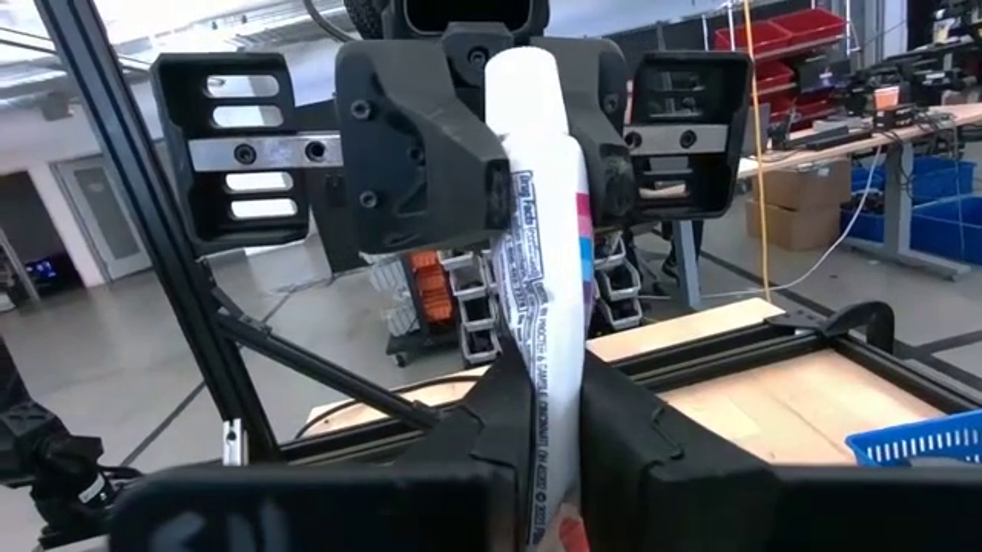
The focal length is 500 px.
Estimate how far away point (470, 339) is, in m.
2.331
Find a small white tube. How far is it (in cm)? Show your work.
Location: (543, 250)
Endpoints: (501, 298), (593, 292)
Apparent size = sqrt((593 - 501)^2 + (298 - 292)^2) = 92 px
Physical size: about 1.6 cm
Depth = focal length * physical size / apparent size = 500 * 1.6 / 92 = 8.7 cm
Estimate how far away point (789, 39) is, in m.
4.007
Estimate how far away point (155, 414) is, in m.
2.775
